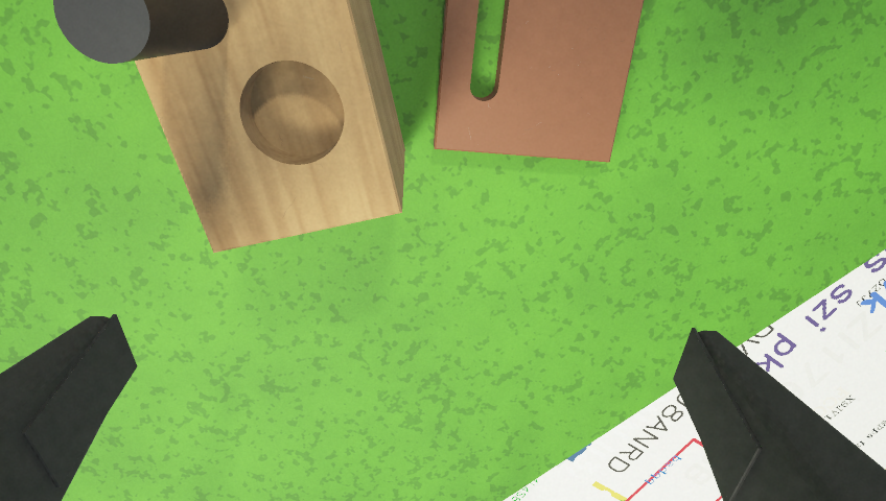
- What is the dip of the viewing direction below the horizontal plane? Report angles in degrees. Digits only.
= 67
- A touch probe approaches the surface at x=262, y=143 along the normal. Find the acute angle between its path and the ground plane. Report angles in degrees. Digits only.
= 1
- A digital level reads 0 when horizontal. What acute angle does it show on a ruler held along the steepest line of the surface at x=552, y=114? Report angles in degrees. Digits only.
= 0
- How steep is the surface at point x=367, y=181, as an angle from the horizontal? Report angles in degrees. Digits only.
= 0
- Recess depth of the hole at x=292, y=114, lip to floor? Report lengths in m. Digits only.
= 0.008
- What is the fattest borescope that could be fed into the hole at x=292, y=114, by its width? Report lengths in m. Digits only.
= 0.021
